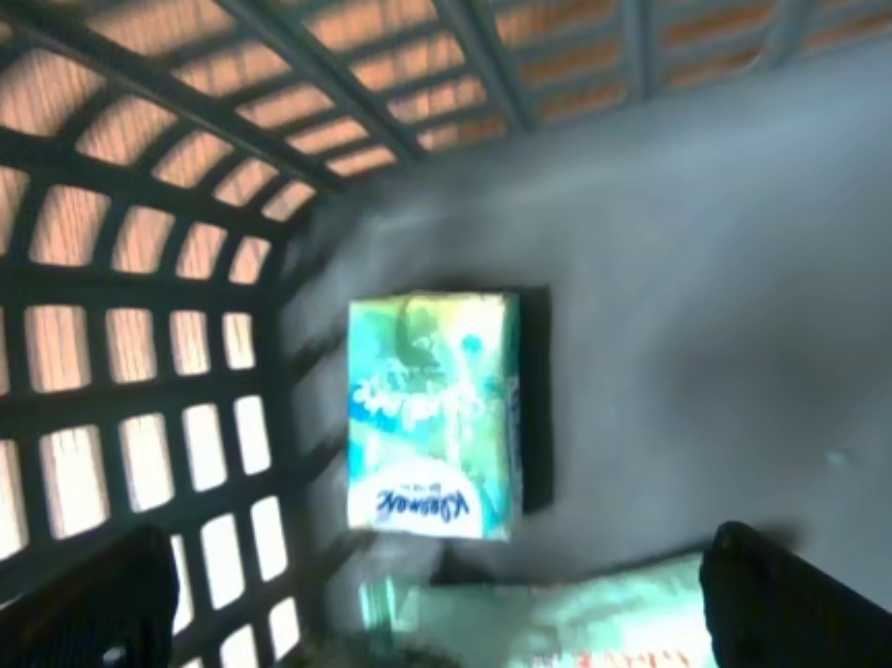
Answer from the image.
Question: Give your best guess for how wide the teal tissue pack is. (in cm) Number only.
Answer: 5.3

